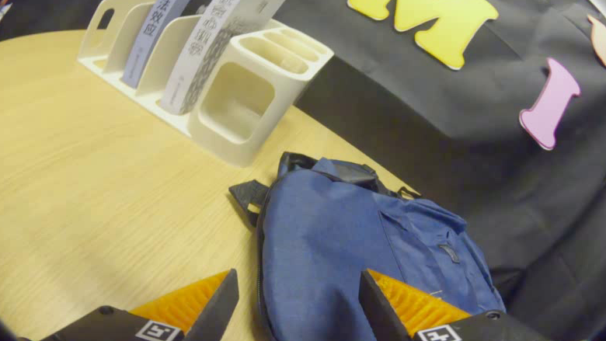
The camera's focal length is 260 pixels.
**Question:** Quick one: depth of the blue schoolbag at <348, 269>? Answer in a sentence.
**Answer:** The z-distance from the camera to the blue schoolbag at <348, 269> is 20.5 centimeters.

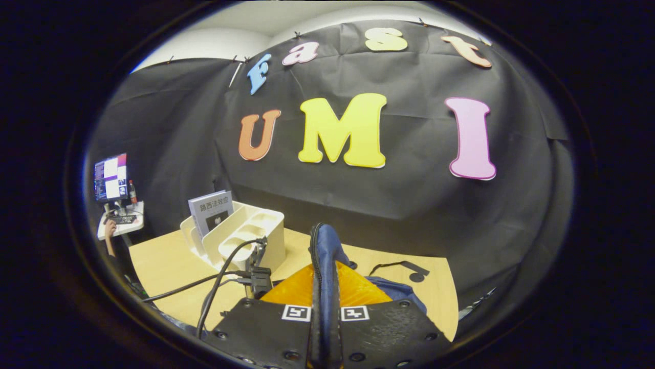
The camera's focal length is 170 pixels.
**Question:** Quick one: depth of point <462, 254>? Answer in a sentence.
**Answer:** The z-distance from the camera to point <462, 254> is 44.5 centimeters.

